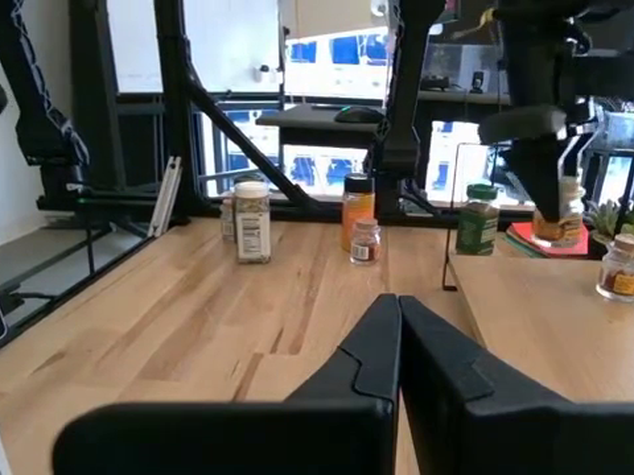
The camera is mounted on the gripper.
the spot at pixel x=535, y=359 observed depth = 313 millimeters
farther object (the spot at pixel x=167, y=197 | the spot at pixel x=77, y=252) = the spot at pixel x=77, y=252
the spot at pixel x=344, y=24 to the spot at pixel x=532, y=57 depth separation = 2660 millimeters
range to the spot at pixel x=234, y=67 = 2940 millimeters
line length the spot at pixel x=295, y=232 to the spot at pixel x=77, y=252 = 2326 millimeters
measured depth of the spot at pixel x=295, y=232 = 727 millimeters
